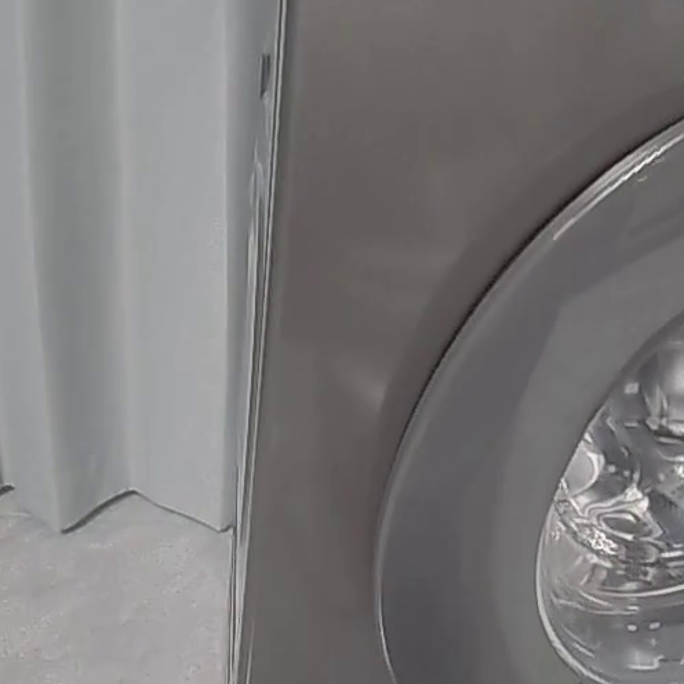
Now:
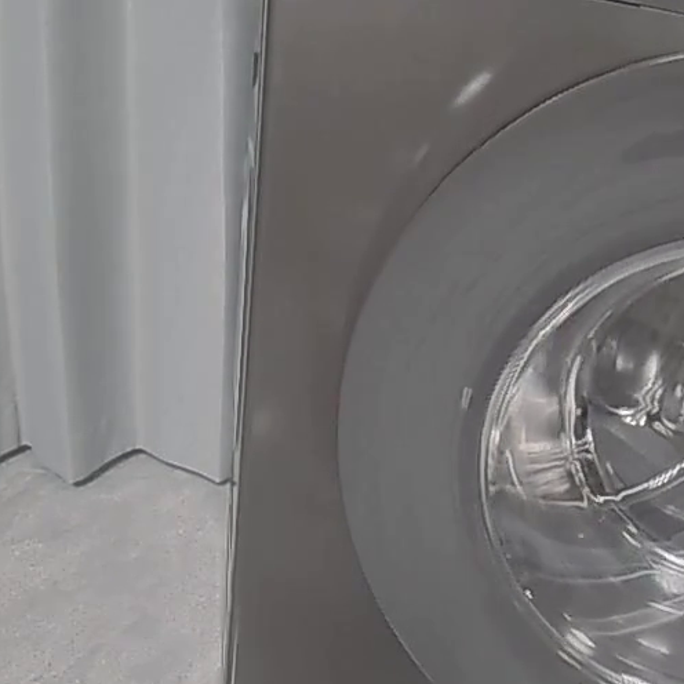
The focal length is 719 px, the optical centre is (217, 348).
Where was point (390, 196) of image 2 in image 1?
[452, 254]
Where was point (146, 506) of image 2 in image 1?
[140, 558]
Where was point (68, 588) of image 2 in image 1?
[51, 656]
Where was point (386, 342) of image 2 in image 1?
[442, 451]
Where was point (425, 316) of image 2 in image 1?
[494, 416]
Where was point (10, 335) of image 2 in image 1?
out of view
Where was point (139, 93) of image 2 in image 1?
[131, 100]
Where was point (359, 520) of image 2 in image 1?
[394, 656]
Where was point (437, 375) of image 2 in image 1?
[504, 488]
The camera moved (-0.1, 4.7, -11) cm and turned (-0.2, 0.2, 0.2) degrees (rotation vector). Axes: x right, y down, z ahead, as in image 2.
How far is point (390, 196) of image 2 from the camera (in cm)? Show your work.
Same point in image 1: (452, 254)
Lens distortion: too large to triangulate
Depth by eye: about 41.3 cm
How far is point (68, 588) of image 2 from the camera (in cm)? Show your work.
Same point in image 1: (51, 656)
Lens distortion: too large to triangulate
Depth by eye: about 91.4 cm
